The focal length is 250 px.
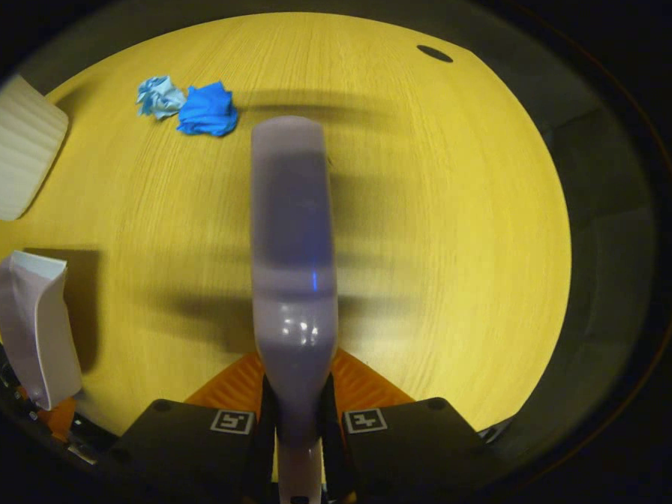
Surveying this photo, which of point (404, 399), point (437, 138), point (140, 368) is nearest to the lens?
point (404, 399)

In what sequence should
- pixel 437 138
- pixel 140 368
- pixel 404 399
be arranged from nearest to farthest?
pixel 404 399
pixel 140 368
pixel 437 138

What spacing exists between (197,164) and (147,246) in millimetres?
81

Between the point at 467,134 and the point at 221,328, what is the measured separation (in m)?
0.29

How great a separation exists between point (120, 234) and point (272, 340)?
160mm

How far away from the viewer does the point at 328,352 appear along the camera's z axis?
99 millimetres

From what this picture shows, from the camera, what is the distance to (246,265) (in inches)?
5.82

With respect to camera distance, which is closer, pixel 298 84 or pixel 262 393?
pixel 262 393

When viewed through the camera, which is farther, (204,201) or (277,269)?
(204,201)

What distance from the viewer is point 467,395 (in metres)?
0.16

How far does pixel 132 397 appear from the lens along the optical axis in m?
0.12

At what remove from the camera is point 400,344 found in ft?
0.51

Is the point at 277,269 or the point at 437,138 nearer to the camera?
the point at 277,269

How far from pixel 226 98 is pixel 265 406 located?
23.0 cm

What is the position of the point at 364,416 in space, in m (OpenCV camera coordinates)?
(0.014, 0.066, 0.066)

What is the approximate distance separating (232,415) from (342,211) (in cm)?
14.3

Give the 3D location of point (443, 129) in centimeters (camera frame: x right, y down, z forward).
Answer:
(10.7, -12.7, 18.1)

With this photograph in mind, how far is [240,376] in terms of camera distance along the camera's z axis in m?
0.10

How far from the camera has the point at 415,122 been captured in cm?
17.7

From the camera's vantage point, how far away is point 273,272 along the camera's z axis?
0.10 metres

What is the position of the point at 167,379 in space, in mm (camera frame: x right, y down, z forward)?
(-126, 116, 128)

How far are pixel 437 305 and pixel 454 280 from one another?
2.5 centimetres

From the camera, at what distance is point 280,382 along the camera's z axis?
92 mm
